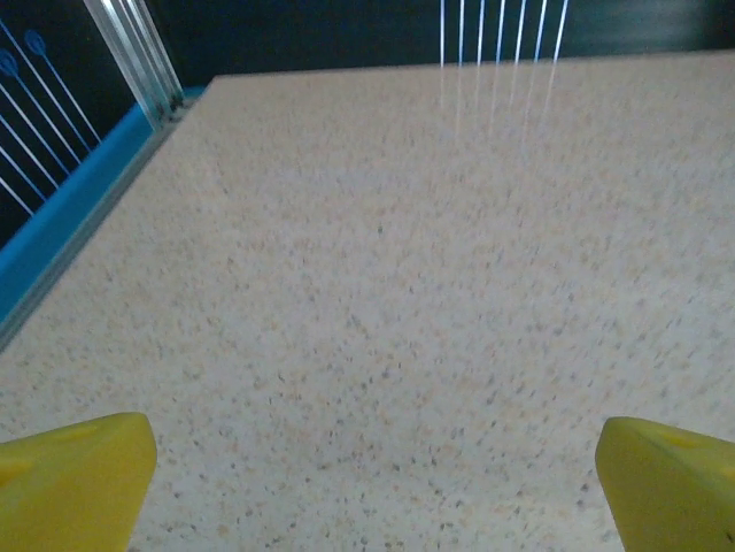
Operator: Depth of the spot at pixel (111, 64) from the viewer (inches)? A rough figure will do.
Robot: 18
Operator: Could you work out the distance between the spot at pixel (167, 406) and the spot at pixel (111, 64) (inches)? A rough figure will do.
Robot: 16
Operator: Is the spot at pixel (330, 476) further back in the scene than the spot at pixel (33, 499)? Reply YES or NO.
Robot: YES
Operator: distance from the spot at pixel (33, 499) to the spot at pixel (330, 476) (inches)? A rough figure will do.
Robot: 6
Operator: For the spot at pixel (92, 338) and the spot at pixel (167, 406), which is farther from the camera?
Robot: spot at pixel (92, 338)
